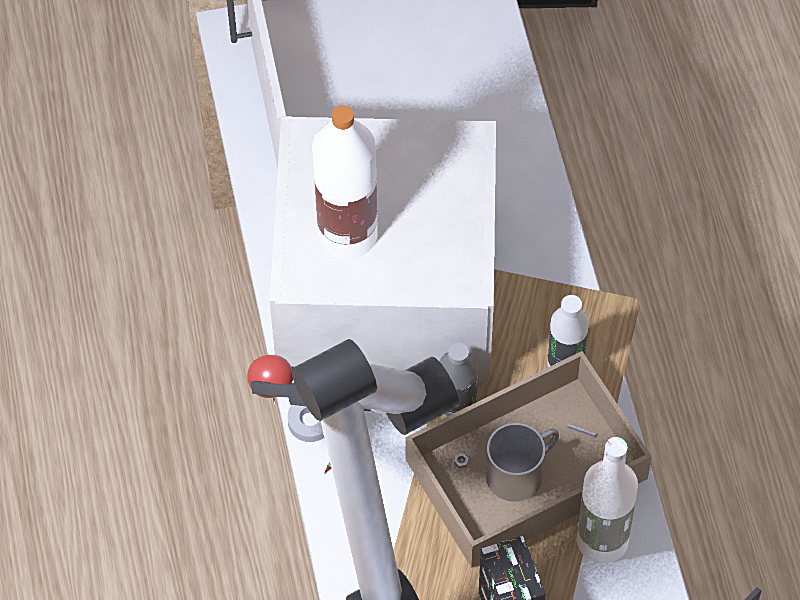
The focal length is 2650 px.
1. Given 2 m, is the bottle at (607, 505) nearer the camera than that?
no
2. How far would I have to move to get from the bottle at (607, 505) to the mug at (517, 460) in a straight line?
0.27 m
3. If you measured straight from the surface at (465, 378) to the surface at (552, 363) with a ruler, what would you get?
0.17 m
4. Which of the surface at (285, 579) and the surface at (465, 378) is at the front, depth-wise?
the surface at (465, 378)
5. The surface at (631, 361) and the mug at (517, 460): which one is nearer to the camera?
the mug at (517, 460)
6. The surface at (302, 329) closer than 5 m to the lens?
yes
